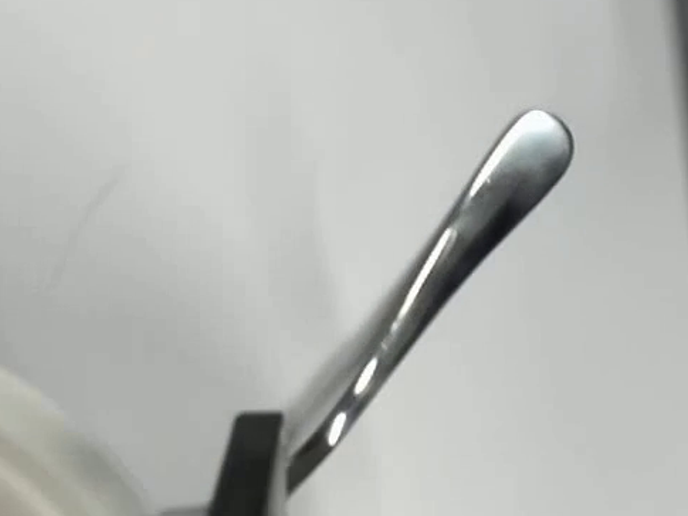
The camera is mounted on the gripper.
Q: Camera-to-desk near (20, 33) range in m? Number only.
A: 0.199
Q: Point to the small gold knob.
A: Not visible.
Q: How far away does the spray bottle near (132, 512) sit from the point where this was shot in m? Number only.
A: No spray bottle in this image.
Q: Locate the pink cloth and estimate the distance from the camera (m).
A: Not in frame.
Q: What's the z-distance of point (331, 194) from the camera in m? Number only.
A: 0.230
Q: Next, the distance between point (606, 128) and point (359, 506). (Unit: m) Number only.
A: 0.111
